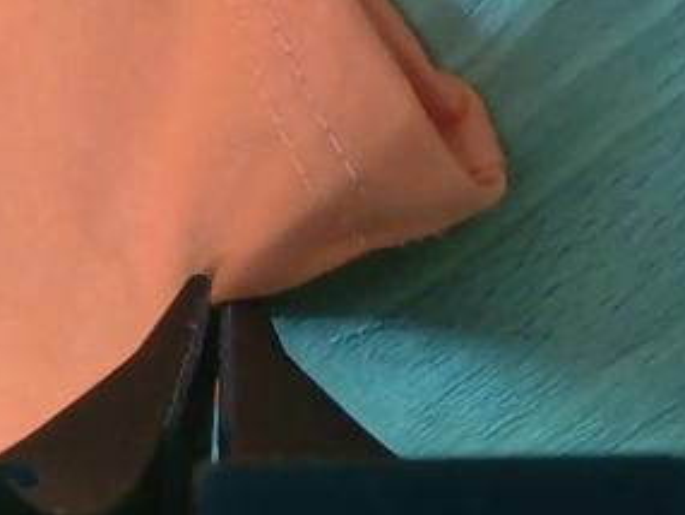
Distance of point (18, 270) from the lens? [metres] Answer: 0.164
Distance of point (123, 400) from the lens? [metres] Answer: 0.095
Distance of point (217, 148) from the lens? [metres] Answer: 0.138
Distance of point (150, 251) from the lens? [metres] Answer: 0.152
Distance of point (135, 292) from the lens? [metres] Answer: 0.157
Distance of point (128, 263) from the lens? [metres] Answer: 0.155
